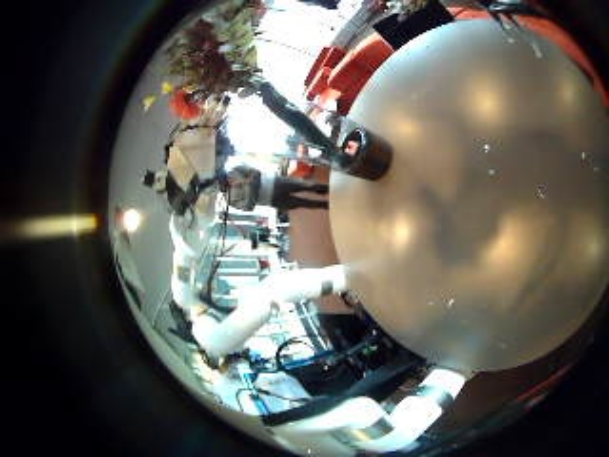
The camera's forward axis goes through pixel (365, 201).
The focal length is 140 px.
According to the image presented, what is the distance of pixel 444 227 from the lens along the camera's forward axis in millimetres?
225

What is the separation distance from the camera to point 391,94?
353mm

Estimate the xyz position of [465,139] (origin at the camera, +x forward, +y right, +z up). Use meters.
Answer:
(0.205, 0.174, 0.108)

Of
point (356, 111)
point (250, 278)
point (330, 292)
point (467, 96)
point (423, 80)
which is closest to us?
point (467, 96)

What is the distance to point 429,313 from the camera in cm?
21.4

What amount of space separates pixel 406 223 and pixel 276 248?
17.003 ft

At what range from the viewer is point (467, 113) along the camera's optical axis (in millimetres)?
199

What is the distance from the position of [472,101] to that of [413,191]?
214mm

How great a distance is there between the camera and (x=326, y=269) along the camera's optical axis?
451mm

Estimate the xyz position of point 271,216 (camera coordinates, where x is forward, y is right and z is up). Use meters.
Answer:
(4.258, -3.190, -0.497)

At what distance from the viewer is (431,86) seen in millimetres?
255

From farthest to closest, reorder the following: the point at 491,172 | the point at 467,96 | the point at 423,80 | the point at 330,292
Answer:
the point at 330,292, the point at 423,80, the point at 467,96, the point at 491,172

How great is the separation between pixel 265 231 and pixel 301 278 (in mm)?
4704

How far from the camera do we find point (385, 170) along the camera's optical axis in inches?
13.16

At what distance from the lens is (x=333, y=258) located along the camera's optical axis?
1.949 meters

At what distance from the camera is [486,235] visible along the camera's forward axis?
17.1cm

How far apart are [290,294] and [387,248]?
0.319m

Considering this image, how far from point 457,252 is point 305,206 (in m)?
1.516

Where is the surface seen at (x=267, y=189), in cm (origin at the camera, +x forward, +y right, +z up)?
(123.8, -97.4, 11.8)

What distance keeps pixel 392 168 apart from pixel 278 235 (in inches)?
200.86

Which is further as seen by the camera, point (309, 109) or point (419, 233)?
point (419, 233)

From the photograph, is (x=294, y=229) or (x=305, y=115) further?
(x=294, y=229)

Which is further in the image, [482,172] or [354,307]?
[354,307]
